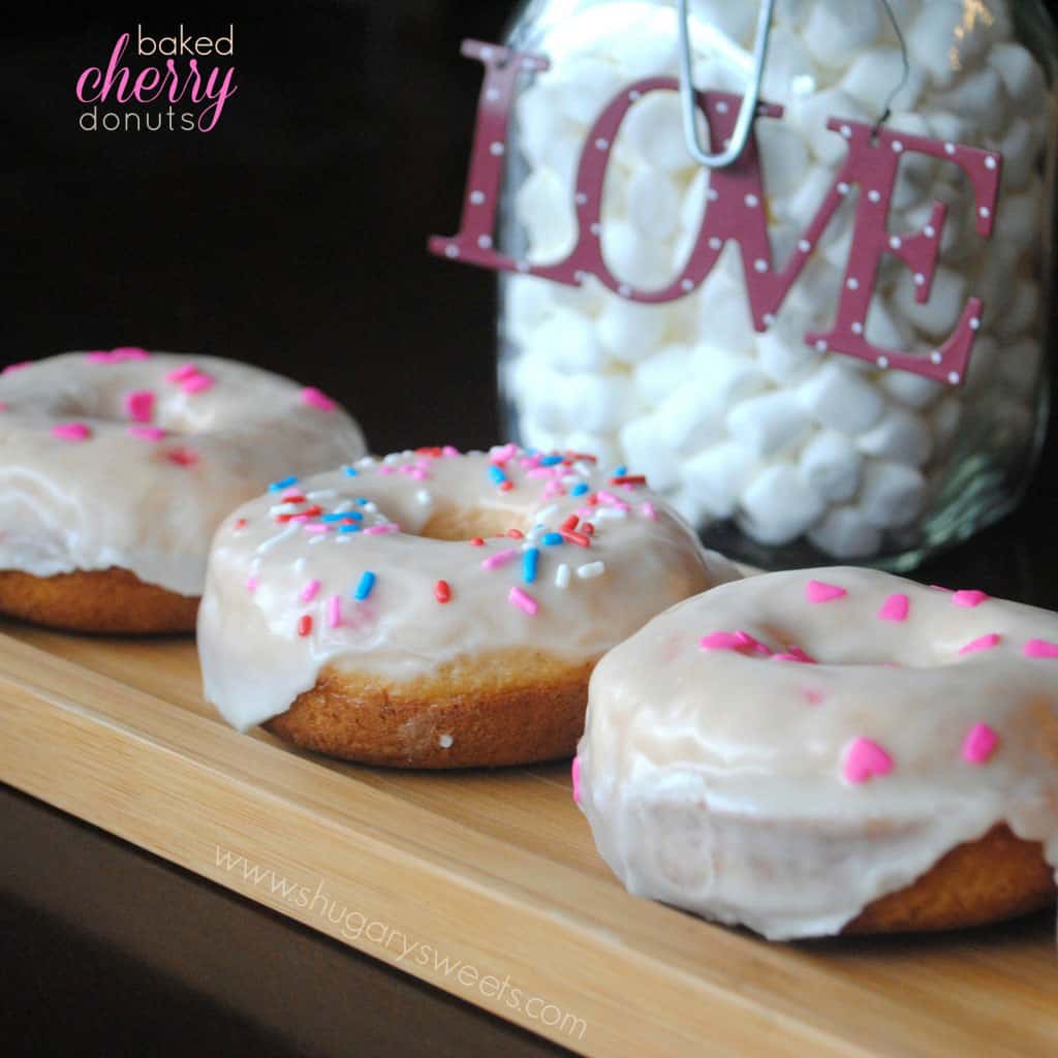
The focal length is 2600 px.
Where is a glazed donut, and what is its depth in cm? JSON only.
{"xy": [435, 602], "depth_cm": 40.3}
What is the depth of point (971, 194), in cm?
46.5
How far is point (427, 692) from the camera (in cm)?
40.1
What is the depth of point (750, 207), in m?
0.464
